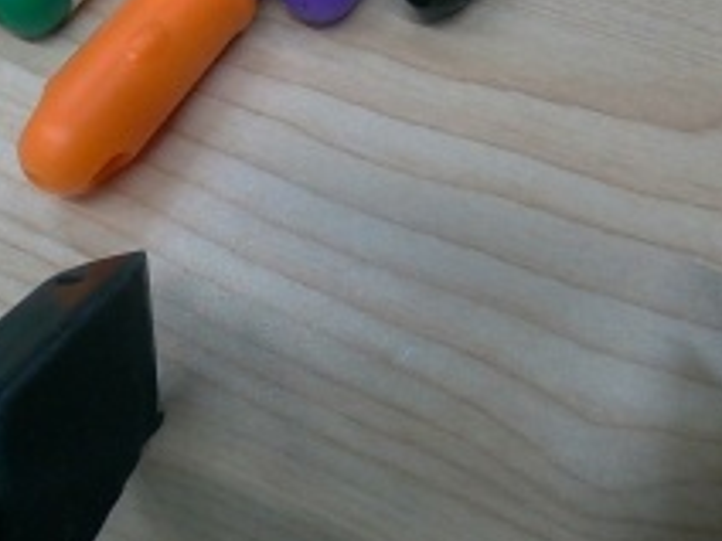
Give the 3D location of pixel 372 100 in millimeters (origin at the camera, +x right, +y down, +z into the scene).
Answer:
(2, -29, 127)

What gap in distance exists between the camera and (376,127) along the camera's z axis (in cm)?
12.5

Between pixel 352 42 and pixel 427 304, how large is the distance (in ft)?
0.17

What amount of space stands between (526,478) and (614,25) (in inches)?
3.32

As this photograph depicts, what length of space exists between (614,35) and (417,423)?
3.17 inches

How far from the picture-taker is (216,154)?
12.3cm

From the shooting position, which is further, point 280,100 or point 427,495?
point 280,100

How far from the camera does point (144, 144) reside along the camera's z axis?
0.387 ft

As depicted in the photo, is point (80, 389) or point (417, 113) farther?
point (417, 113)

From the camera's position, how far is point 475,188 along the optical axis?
119 mm

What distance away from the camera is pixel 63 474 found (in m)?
0.07

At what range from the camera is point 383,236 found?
0.378 ft

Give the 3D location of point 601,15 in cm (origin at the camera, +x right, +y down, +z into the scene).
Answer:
(4.4, -4.7, 13.5)

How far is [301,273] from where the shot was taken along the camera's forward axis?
113 mm

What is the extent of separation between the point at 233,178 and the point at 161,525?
54 millimetres

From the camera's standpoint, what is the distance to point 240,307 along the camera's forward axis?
111 mm

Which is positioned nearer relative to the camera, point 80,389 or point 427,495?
point 80,389

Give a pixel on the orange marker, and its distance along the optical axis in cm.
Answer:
(137, 62), 11.3 cm
